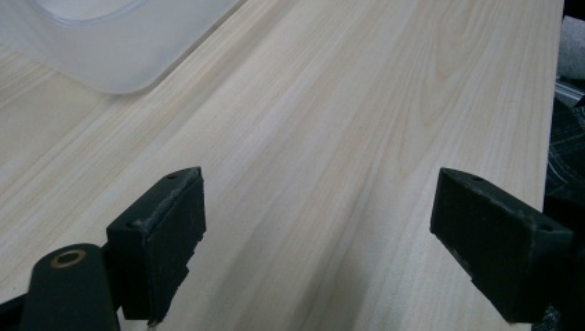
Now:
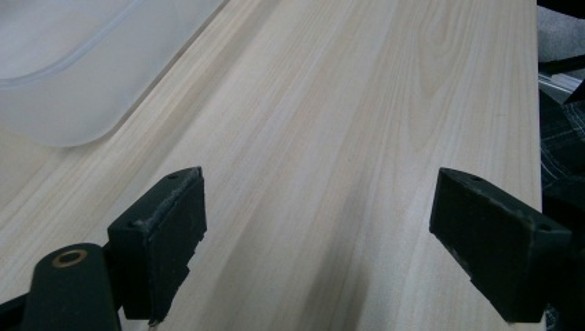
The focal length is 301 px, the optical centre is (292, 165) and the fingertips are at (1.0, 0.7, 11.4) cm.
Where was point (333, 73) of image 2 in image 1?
[352, 53]
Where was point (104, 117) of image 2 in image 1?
[147, 70]
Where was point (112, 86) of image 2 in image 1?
[157, 42]
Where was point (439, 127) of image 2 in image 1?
[450, 107]
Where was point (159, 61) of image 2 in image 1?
[197, 29]
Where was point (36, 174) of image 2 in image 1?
[87, 115]
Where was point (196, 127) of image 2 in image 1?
[224, 89]
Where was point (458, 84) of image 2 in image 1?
[473, 71]
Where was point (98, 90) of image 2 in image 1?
[145, 43]
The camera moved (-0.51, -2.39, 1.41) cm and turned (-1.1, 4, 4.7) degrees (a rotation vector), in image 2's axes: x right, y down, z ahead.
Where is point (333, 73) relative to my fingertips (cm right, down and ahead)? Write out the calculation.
Match in image 1: (352, 53)
Lens distortion: small
Corrected for the turn = (352, 53) rotated by (1.1, -4, -4.7) degrees = (321, 44)
Parallax in y = 44 − 73 = -29 px
Pixels from centre = 44 − 165 = -121 px
Depth = (focal length × move down − pixels from centre × move ahead) / parallax = (301 × (-2.39) − (-121) × 1.41) / (-29) = (-719.39 − (-170.61)) / (-29) = -548.78 / (-29) = 18.9 cm
Right of the camera = (x − centre x) × depth / focal length = (333 − 292) × 18.9 / 301 = 2.6 cm
Down from the camera = (y − centre y) × depth / focal length = (73 − 165) × 18.9 / 301 = -5.8 cm
From the fingertips = (right, down, depth) − fingertips = (2.6, -5.8, 18.9) − (1.0, 0.7, 11.4) = (1.6, -6.5, 7.5) cm
If I closed now, would that point be between the fingertips? no
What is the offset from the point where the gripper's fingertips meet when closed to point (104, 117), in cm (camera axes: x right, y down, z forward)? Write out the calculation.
Match in image 1: (147, 70)
Lens distortion: small
Corrected for the turn = (147, 70) rotated by (1.1, -4, -4.7) degrees = (111, 73)
Parallax in y = 73 − 117 = -44 px
Pixels from centre = 73 − 165 = -92 px
Depth = (focal length × move down − pixels from centre × move ahead) / parallax = (301 × (-2.39) − (-92) × 1.41) / (-44) = (-719.39 − (-129.72)) / (-44) = -589.67 / (-44) = 13.4 cm
Right of the camera = (x − centre x) × depth / focal length = (104 − 292) × 13.4 / 301 = -8.4 cm
Down from the camera = (y − centre y) × depth / focal length = (117 − 165) × 13.4 / 301 = -2.1 cm
From the fingertips = (right, down, depth) − fingertips = (-8.4, -2.1, 13.4) − (1.0, 0.7, 11.4) = (-9.4, -2.8, 2.0) cm
If I closed now, would that point be between the fingertips? no
